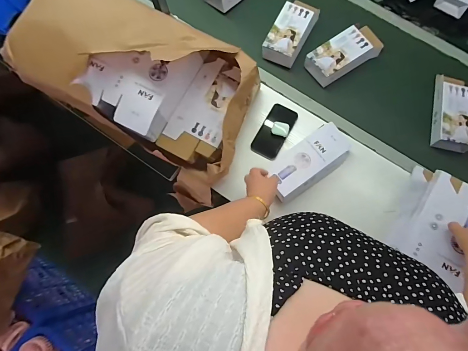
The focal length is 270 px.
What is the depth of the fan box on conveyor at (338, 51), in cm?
84.6
